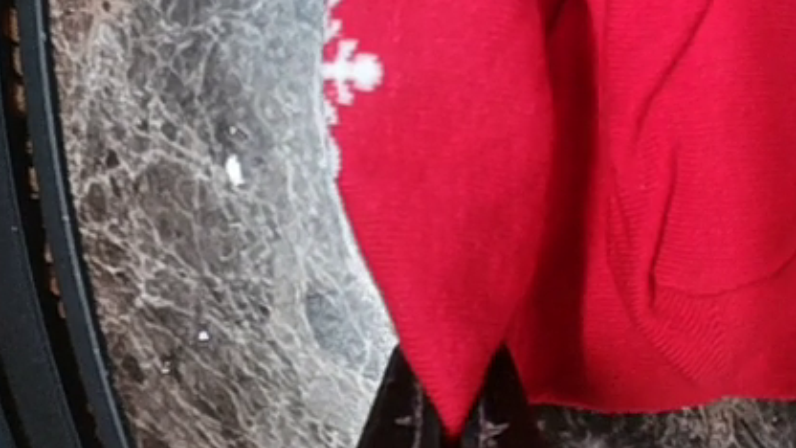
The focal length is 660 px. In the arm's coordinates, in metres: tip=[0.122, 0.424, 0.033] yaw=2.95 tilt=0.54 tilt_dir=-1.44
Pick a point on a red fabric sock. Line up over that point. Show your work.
Red fabric sock: at (710, 138)
Where the gripper would land: (478, 308)
Error right in the picture ≈ 0.032 m
Error up in the picture ≈ 0.031 m
Picture right, in the arm's axes = (cos(yaw), sin(yaw)) = (cos(2.95), sin(2.95)) = (-0.982, 0.190)
Picture up, in the arm's axes = (-sin(yaw), cos(yaw)) = (-0.190, -0.982)
Move = error right × picture right + error up × picture up = 0.032 × (-0.982, 0.190) + 0.031 × (-0.190, -0.982) = (-0.037, -0.024) m
New position = tip + move = (0.122, 0.424) + (-0.037, -0.024) = (0.085, 0.400) m
Distance to move = √((-0.037)² + (-0.024)²) = 0.044 m
Already lined up (within 0.02 m)? 0.044 ≥ 0.02, so no
